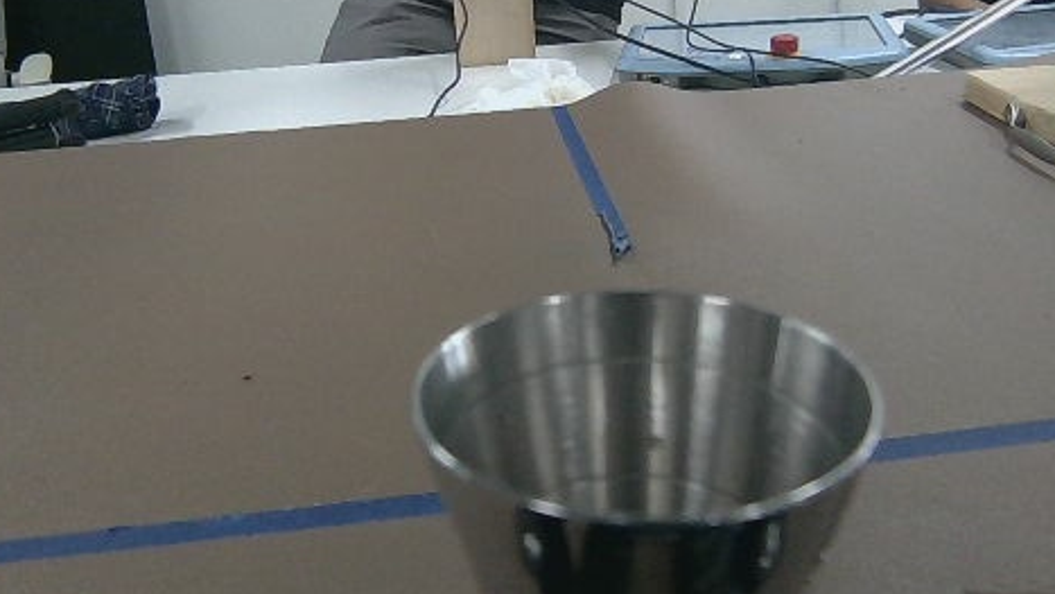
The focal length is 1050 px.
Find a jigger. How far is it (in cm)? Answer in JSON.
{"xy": [663, 549], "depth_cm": 15.9}
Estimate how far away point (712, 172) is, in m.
0.54
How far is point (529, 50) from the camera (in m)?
1.27
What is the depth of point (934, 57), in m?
1.01
